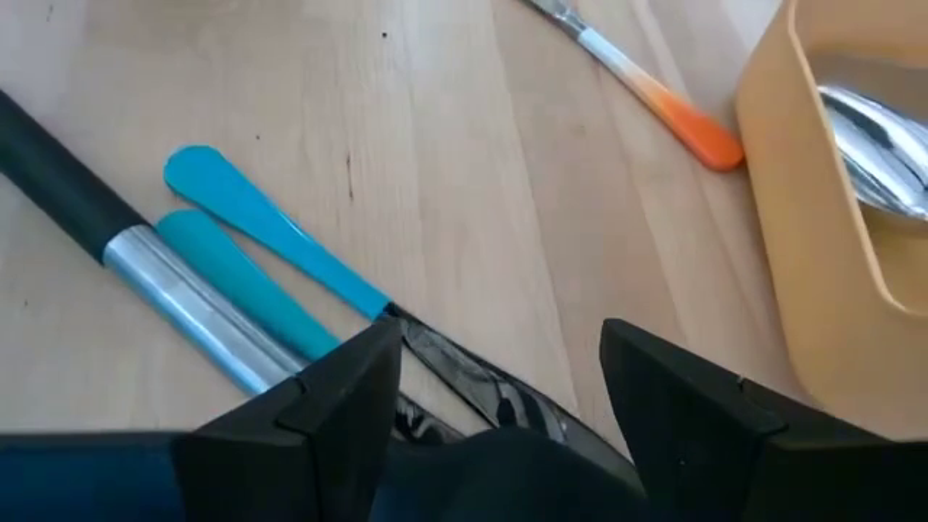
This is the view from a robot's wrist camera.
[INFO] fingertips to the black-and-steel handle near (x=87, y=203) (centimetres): 14.2
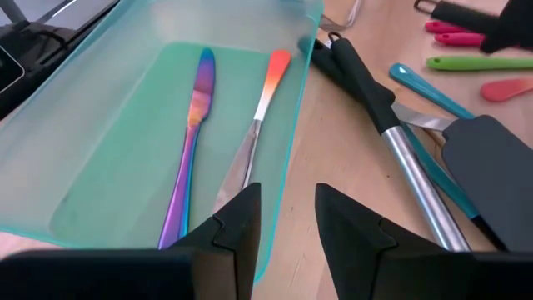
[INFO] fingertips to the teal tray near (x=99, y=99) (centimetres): 25.5
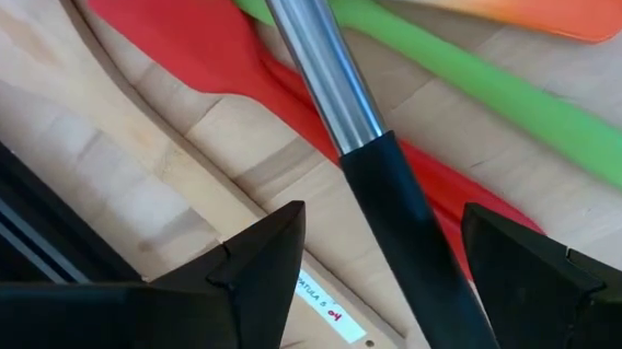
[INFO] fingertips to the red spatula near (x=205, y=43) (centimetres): 9.0
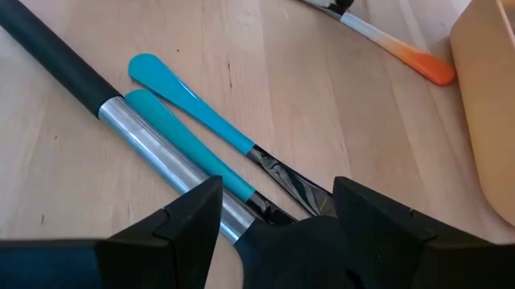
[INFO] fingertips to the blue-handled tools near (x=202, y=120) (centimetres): 7.7
